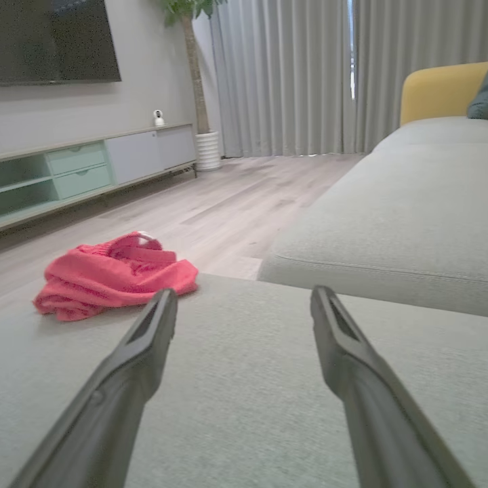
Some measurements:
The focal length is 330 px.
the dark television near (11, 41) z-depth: 1.96 m
